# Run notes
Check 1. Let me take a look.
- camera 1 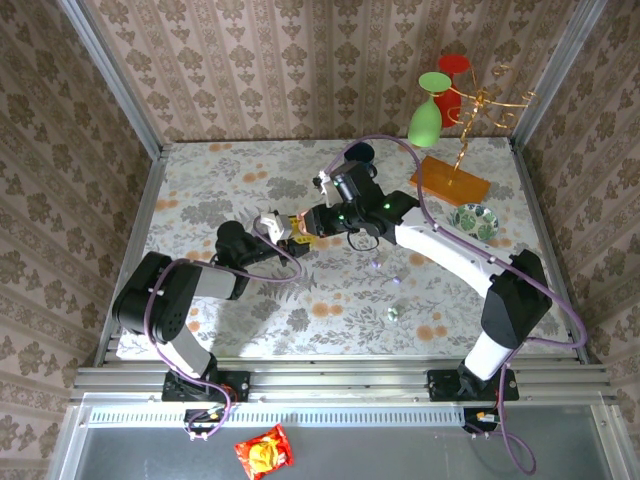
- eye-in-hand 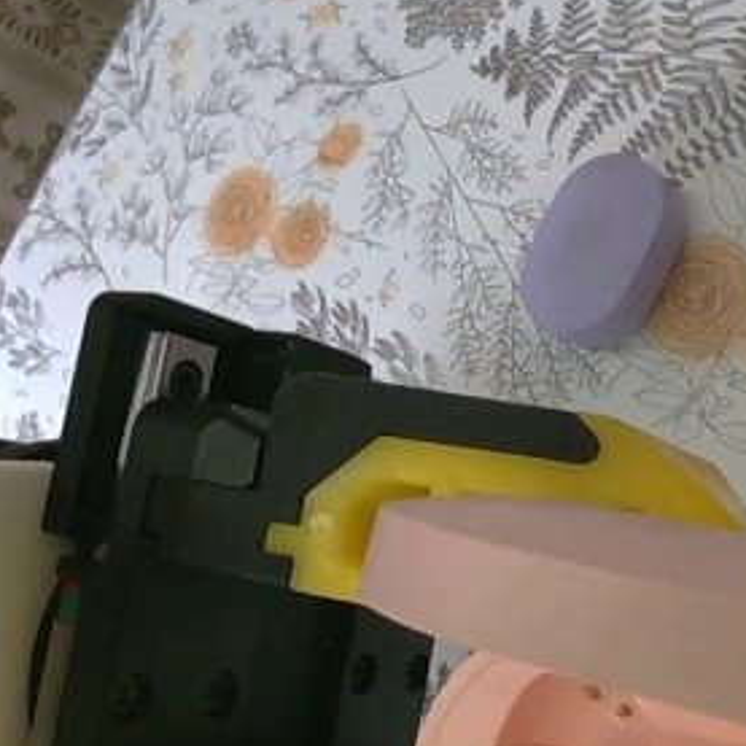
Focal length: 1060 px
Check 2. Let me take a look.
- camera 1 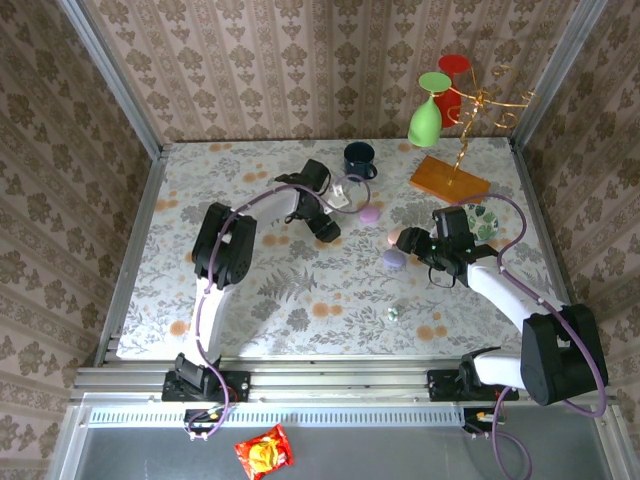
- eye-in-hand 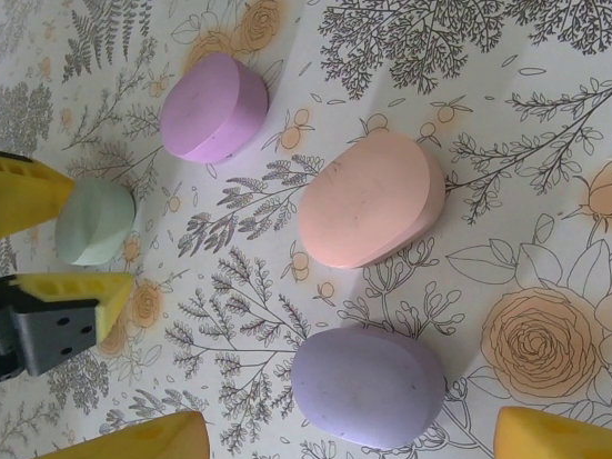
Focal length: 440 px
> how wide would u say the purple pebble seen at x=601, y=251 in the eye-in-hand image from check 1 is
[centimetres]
roughly 4.4 cm
